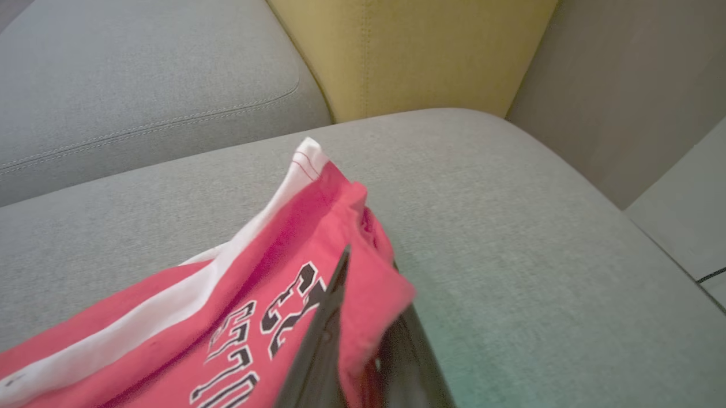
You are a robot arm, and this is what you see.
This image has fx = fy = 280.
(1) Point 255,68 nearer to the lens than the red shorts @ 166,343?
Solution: No.
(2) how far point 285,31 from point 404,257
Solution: About 49.5 cm.
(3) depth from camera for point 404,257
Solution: About 17.7 cm.
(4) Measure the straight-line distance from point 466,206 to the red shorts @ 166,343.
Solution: About 19.6 cm.
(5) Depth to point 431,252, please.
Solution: About 18.1 cm.
